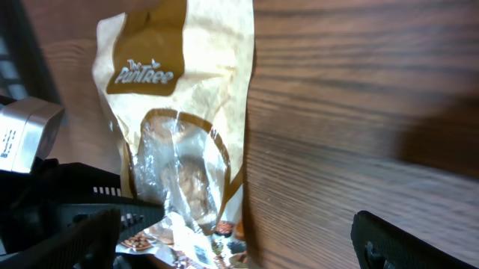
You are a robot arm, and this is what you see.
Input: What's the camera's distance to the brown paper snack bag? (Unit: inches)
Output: 6.2 inches or so.
